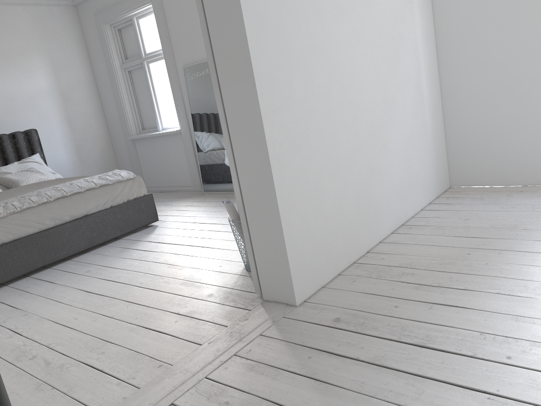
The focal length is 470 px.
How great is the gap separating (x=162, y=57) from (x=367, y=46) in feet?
12.3

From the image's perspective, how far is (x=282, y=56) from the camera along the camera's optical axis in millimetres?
2268

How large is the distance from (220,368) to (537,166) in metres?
2.93

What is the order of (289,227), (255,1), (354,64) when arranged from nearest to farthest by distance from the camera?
(255,1) → (289,227) → (354,64)

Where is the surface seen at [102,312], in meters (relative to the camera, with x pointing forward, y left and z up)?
(2.76, 0.99, -0.66)

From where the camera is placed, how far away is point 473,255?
257 centimetres

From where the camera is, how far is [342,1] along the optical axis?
268cm

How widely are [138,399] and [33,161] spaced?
4517 mm

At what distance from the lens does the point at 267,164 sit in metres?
2.22

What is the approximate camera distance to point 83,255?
409 cm

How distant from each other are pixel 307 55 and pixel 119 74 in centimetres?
480

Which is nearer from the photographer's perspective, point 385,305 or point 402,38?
point 385,305

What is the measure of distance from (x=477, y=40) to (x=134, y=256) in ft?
10.4

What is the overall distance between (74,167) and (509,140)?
217 inches

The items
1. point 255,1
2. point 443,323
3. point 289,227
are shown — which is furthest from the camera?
point 289,227

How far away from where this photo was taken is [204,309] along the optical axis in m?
2.54

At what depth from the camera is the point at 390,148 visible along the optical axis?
3.16 meters

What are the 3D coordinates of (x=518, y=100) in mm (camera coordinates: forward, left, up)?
(3524, -1866, 757)

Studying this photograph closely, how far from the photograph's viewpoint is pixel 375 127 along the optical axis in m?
2.99

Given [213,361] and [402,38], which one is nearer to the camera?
[213,361]

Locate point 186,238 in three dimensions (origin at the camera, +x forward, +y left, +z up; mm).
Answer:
(3998, 719, -314)

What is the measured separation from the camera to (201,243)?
147 inches

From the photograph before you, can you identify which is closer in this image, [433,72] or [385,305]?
[385,305]
